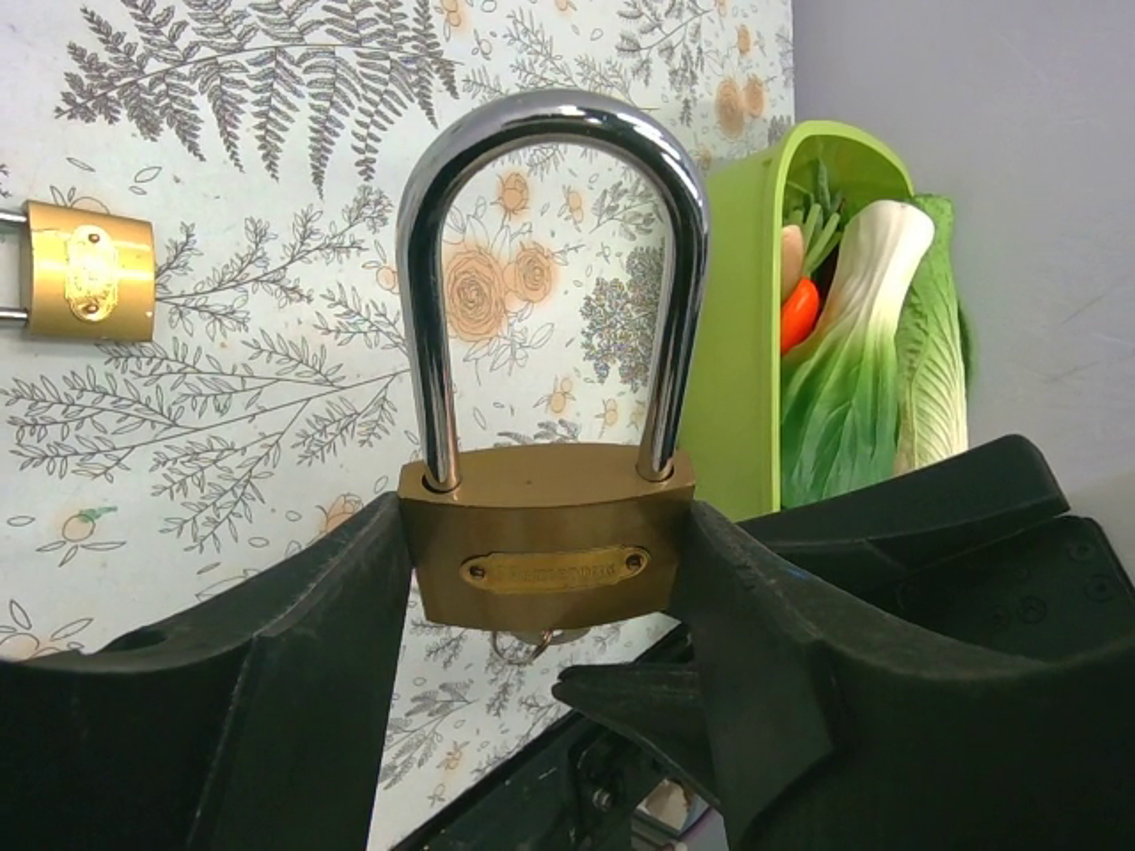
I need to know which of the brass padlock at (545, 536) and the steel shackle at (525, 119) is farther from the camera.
The brass padlock

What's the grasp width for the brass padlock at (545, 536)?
~4.4 cm

